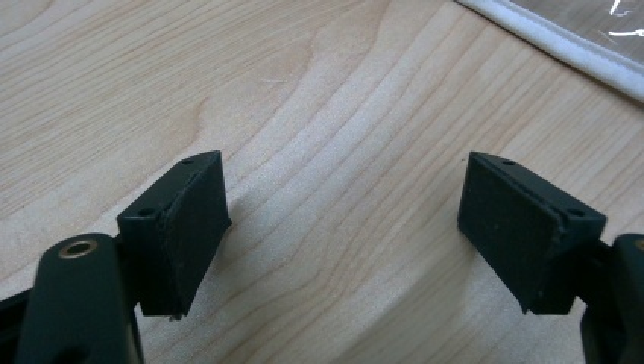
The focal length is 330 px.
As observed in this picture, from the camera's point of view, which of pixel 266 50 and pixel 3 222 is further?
pixel 266 50

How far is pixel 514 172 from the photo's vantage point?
74 mm

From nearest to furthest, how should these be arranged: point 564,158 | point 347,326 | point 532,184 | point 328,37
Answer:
point 532,184, point 347,326, point 564,158, point 328,37

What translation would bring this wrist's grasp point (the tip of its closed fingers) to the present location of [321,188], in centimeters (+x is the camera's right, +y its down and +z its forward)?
(-0.5, 0.7, 0.0)

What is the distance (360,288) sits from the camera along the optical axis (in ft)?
0.311

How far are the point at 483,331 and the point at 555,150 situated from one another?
0.227ft

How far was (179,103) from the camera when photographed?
121 mm

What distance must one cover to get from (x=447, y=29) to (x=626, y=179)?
86mm

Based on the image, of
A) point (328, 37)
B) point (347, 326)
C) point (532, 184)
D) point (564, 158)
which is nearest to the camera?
point (532, 184)

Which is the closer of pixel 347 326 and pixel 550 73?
pixel 347 326

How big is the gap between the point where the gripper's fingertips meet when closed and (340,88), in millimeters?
36

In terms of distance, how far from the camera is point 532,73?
0.130 meters

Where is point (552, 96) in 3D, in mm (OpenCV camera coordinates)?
(88, -33, 126)

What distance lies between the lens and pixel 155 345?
3.45 inches

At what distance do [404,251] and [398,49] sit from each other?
3.26 inches

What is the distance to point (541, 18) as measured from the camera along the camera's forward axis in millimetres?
134

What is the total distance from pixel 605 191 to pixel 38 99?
0.203 meters

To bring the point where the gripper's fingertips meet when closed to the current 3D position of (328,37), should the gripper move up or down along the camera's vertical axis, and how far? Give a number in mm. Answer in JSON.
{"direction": "up", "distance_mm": 56}

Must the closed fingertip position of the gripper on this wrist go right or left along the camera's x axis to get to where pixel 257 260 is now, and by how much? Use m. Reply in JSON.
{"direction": "left", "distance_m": 0.024}

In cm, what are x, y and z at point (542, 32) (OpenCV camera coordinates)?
(8.8, -6.0, 13.1)

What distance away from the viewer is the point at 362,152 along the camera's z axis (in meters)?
0.114

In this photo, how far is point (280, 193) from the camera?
0.107 metres

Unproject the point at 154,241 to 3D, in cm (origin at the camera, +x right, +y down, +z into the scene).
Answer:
(-3.3, 1.2, 6.4)

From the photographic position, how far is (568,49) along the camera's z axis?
127 mm

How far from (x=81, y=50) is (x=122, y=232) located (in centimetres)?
10.9

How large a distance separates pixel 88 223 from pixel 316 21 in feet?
0.374

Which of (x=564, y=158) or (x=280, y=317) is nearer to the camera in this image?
(x=280, y=317)
